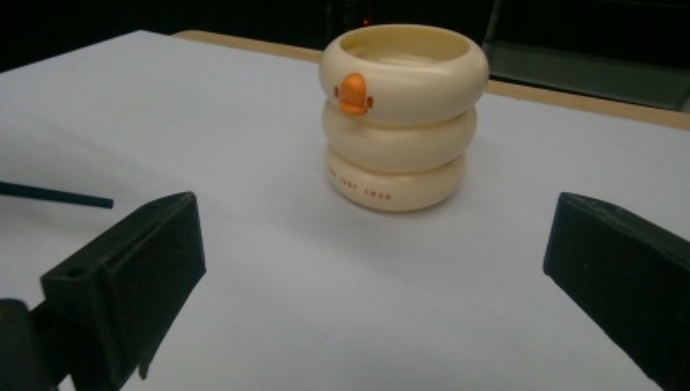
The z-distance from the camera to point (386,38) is 24.4 cm.
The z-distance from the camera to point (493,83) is 44.4 cm.
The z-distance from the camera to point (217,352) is 17.0 cm.
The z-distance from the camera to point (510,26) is 144.0 cm.
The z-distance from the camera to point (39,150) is 31.2 cm.
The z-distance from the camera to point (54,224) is 24.1 cm.
